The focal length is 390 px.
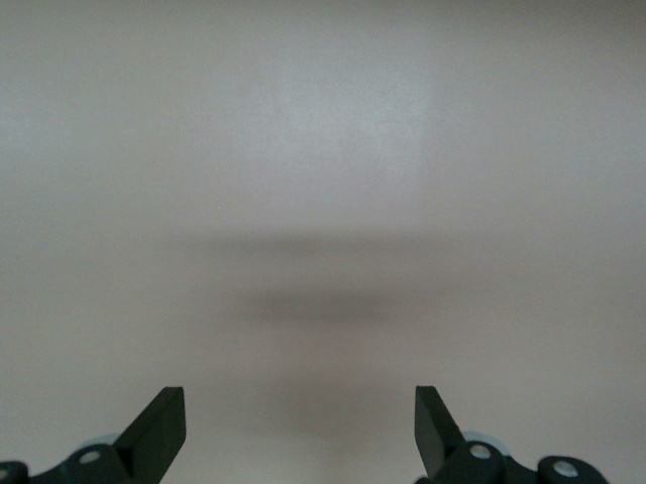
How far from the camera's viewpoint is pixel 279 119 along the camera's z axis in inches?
19.46

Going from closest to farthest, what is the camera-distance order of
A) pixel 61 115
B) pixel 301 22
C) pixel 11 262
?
pixel 301 22
pixel 61 115
pixel 11 262

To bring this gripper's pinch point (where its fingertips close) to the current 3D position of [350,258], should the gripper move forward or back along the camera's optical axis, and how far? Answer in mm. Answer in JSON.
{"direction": "forward", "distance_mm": 364}

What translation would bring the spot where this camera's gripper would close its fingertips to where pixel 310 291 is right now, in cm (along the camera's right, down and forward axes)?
(-1.1, 0.0, 37.4)

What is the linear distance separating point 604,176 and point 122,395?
733 millimetres

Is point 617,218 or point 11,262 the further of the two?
point 11,262

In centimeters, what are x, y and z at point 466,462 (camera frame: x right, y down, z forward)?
(3.7, 5.6, 10.1)

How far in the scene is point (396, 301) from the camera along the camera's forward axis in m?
0.54

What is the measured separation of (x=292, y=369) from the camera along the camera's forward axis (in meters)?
0.56

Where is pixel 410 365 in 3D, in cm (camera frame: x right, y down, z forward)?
(11.9, 16.9, 55.4)

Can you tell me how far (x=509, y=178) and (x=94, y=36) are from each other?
551 mm

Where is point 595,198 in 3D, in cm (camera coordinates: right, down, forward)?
(34.9, -6.3, 50.4)

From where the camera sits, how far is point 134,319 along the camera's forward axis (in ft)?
1.81

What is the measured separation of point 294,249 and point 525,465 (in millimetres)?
473

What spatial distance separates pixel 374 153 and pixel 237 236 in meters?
0.21

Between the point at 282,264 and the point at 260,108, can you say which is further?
the point at 282,264

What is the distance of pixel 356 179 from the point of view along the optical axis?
0.51 metres

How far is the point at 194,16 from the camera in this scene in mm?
471

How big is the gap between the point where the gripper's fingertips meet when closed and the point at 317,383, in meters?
0.42

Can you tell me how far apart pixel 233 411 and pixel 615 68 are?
26.73 inches

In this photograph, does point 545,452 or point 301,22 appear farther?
point 545,452

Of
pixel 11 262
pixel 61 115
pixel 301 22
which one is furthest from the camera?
pixel 11 262

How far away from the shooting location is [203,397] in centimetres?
57.2

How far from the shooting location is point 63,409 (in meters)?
0.58

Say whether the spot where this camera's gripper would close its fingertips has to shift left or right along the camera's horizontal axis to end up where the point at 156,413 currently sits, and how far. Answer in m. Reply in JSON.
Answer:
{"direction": "left", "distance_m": 0.046}

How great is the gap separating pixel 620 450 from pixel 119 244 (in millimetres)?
777

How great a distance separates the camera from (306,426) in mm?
576
